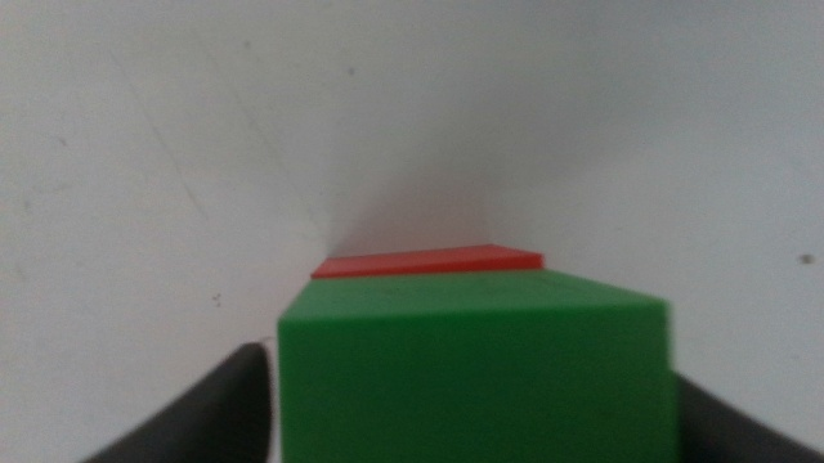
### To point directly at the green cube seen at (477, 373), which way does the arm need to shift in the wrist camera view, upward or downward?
up

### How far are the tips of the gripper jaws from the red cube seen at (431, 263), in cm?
4 cm

